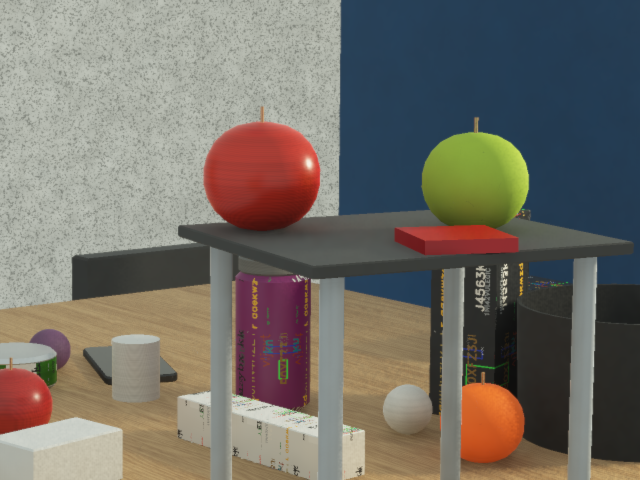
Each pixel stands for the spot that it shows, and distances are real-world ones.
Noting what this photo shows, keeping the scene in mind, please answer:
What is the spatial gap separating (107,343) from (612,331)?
2.178ft

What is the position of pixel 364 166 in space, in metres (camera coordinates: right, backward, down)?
(0.060, -2.340, -0.100)

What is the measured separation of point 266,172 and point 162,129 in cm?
395.2

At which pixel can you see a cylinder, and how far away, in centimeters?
(135, 368), 159.5 centimeters

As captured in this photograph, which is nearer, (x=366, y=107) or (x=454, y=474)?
(x=454, y=474)

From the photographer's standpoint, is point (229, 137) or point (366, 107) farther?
point (366, 107)

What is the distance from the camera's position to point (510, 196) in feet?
3.638

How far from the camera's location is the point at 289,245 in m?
1.066

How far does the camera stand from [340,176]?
2382mm

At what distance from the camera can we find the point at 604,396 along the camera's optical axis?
1.406 m

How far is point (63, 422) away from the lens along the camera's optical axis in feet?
4.449

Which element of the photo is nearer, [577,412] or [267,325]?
[577,412]

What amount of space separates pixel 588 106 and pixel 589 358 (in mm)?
952

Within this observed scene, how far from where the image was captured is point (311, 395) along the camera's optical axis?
1.633m

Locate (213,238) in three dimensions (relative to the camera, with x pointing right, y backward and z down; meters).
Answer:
(-0.068, -1.105, -0.001)

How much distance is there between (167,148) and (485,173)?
3970 millimetres

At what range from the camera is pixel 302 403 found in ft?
5.138

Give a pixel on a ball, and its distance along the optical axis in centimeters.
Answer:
(407,409), 147.1 centimeters

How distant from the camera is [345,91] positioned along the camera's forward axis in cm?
235.8
